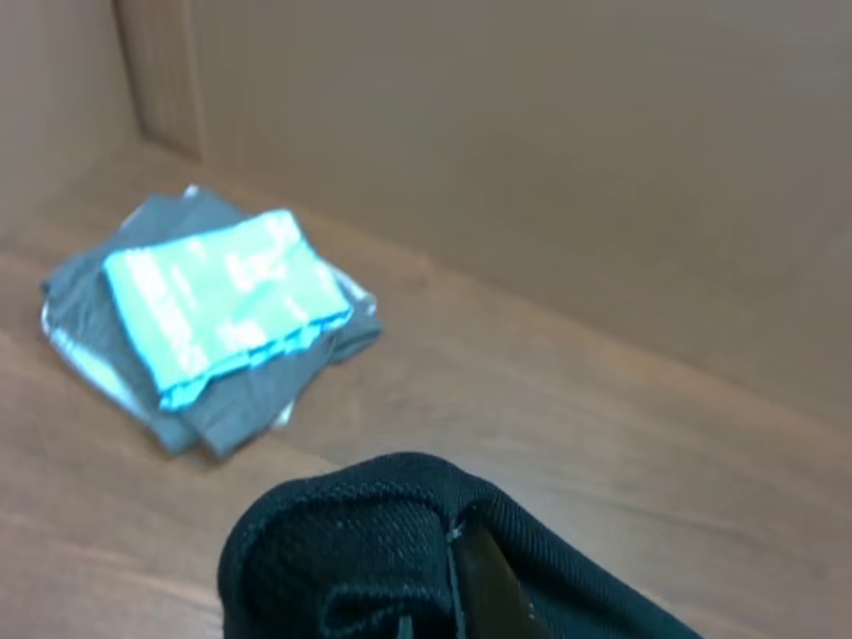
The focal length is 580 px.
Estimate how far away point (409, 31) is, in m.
0.63
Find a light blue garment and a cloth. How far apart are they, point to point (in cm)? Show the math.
Light blue garment: pixel (229, 299), depth ≈ 61.7 cm
Cloth: pixel (245, 400), depth ≈ 58.7 cm
Gap in the image plane ≈ 10.8 cm
Depth gap = 61.7 − 58.7 = 3.0 cm
Total distance = √(gap in the image plane² + depth gap²) = √(10.8² + 3.0²) = 11.2 cm
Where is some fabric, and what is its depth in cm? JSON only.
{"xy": [403, 494], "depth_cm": 8.8}
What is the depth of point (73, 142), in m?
0.75
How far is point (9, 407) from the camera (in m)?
0.58
